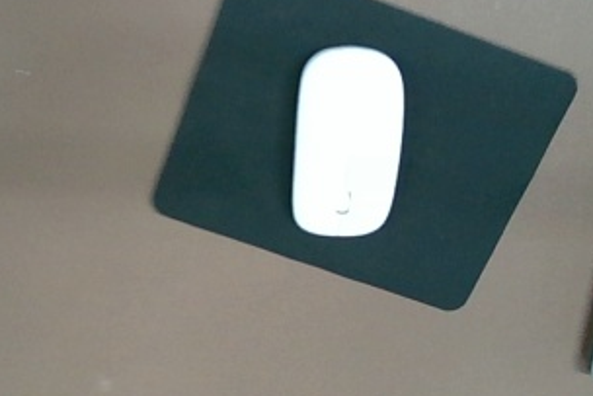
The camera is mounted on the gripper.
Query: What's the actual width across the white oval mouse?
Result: 2.3 inches
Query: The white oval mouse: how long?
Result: I make the white oval mouse about 4.3 inches.
